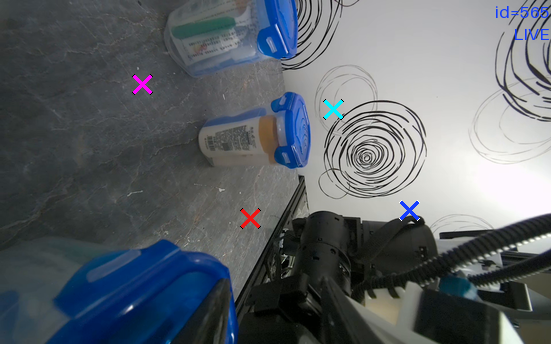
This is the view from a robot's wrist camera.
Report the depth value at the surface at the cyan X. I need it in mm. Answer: 643 millimetres
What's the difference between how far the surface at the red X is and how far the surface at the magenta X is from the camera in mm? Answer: 195 millimetres
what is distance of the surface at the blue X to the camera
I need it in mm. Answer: 682 millimetres
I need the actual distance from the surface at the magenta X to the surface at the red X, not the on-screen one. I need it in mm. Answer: 281 millimetres
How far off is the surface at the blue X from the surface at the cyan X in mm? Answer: 429 millimetres
